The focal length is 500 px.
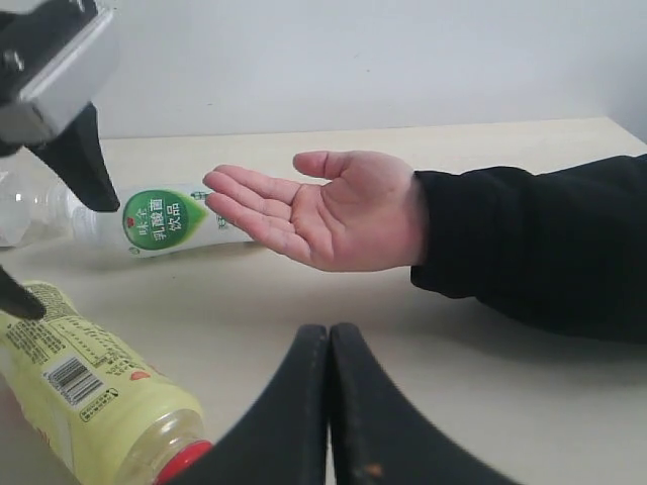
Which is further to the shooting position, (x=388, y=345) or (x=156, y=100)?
(x=156, y=100)

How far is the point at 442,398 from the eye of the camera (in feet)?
1.064

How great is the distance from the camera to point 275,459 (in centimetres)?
6.6

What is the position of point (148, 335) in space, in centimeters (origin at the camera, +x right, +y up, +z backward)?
(-13.0, -8.5, -37.4)

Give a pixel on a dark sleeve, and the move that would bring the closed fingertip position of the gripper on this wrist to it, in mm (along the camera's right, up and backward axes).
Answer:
(526, 244), offset (117, 21, -171)

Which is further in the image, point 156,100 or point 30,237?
point 156,100

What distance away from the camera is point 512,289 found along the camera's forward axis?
11.95 inches

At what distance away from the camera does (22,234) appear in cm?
47.0

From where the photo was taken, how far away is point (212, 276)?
0.430m

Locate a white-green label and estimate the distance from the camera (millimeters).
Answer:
(167, 223), 417 millimeters

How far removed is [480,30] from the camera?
24.08 inches

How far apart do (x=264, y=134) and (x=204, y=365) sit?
15.70 inches

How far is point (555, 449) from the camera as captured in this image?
0.967ft

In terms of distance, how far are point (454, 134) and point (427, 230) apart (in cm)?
39.9

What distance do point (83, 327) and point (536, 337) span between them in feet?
0.991

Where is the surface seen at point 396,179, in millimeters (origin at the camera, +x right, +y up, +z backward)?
(46, 26, -303)

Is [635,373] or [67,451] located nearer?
[67,451]

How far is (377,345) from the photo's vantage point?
1.188 feet

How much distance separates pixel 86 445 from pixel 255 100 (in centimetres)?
50.4
